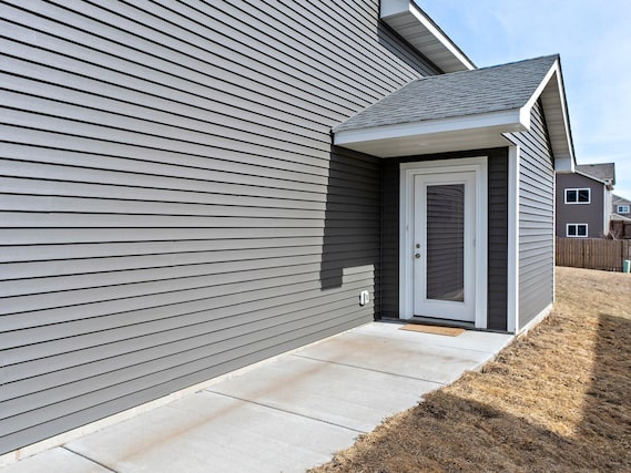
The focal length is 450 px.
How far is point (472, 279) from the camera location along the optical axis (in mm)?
5896

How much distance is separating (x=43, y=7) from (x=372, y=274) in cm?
475

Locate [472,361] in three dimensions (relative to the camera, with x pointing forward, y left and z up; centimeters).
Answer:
(445, -156, -125)

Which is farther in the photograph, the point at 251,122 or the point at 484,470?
the point at 251,122

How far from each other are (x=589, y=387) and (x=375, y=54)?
4857 mm

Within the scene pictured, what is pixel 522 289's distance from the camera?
5959 millimetres

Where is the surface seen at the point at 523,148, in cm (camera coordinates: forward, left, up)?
(597, -278, 117)

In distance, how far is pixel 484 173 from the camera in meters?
5.75

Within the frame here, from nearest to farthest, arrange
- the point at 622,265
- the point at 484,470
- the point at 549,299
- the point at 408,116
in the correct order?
the point at 484,470 < the point at 408,116 < the point at 549,299 < the point at 622,265

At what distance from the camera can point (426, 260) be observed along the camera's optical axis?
6.21 meters

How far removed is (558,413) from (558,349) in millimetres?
2330

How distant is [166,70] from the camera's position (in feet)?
11.0

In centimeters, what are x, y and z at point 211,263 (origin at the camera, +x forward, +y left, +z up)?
(379, 89, -23)

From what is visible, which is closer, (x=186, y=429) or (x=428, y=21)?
(x=186, y=429)

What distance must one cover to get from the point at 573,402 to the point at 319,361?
7.28 feet

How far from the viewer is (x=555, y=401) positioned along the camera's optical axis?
367 centimetres

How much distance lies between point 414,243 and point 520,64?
9.38 feet

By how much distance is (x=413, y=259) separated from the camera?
6290 mm

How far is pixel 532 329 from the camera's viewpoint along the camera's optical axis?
646cm

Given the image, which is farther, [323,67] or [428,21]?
[428,21]

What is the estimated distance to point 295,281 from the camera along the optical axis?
4823 millimetres

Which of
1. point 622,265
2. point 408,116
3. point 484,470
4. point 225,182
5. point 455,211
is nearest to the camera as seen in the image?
point 484,470

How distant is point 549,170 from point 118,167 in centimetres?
753
